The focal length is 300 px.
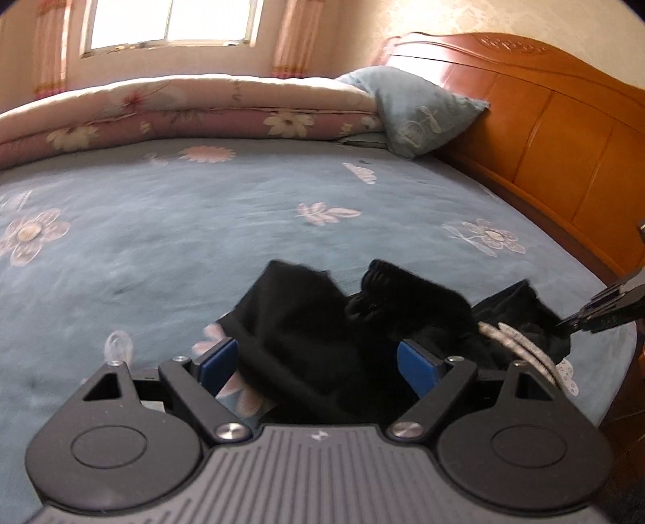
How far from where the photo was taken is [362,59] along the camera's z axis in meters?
1.637

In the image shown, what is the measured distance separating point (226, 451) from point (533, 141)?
105.7 centimetres

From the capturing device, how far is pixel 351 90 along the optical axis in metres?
0.933

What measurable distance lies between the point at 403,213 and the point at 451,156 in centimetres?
64.8

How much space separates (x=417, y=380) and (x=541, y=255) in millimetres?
664

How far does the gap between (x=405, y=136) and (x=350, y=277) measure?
0.750 m

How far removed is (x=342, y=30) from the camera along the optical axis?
175.4 centimetres

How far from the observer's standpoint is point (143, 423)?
2.20 inches

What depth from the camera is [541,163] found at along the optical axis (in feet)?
2.276

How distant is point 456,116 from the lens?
0.871 metres

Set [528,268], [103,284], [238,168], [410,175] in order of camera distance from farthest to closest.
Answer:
[410,175] → [238,168] → [528,268] → [103,284]

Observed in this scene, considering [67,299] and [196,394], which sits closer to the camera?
[196,394]

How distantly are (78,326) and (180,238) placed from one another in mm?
185

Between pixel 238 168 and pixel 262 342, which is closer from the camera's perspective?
pixel 262 342

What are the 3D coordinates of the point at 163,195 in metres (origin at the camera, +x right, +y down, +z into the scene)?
(-0.269, -0.133, 0.462)

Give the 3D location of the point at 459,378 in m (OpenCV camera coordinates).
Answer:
(0.044, 0.033, 0.082)

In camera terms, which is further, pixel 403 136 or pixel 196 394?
pixel 403 136

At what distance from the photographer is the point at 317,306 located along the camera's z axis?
0.249 metres

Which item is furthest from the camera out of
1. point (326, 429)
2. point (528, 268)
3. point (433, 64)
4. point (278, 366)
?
point (433, 64)

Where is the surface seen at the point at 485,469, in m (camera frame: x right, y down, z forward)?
(0.033, 0.039, 0.043)

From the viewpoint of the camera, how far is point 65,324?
223 mm

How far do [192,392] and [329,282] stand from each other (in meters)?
0.201

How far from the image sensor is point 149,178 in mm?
510
